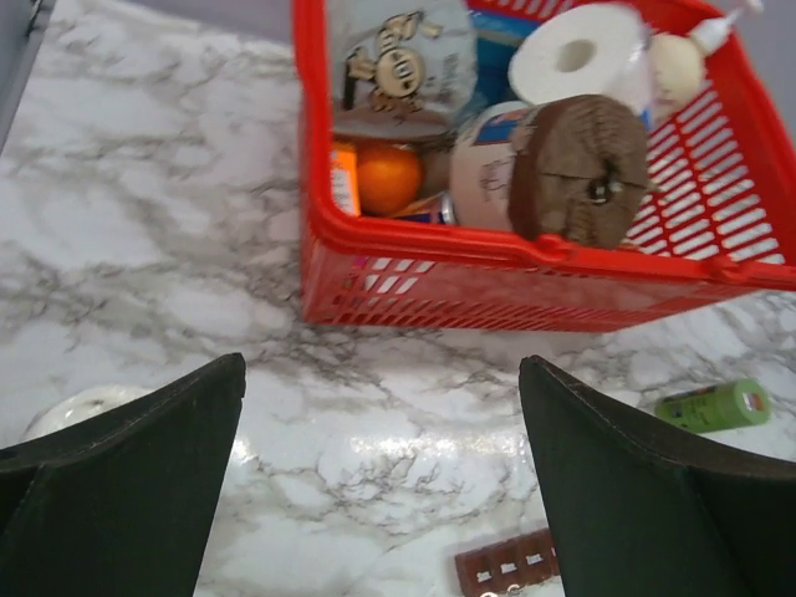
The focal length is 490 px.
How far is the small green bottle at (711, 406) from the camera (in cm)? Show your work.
Physical size ≈ 4.6 cm
Edges: (708, 387), (715, 430)
Size in the image = √((715 − 708)² + (430 − 387)²) = 44 px
Distance from the camera = focal length × physical size / size in the image = 490 × 4.6 / 44 = 51.2 cm
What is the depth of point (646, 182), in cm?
35.2
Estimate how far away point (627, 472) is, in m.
0.078
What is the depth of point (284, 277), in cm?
48.9
